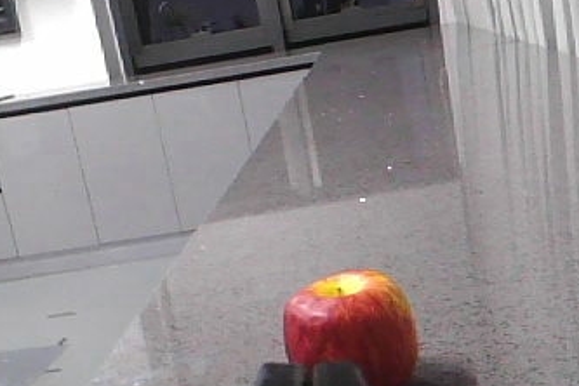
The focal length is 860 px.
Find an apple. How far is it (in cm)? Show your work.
Pixel: (353, 315)
Endpoints: (290, 297), (417, 351)
Size in pixels = √((417 − 290)² + (351 − 297)²) = 138 px
Physical size ≈ 7.2 cm
Depth = focal length × physical size ÷ size in pixels = 860 × 7.2 ÷ 138 = 44.9 cm
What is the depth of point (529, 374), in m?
0.456
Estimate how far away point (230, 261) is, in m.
0.782
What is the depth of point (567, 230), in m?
0.691
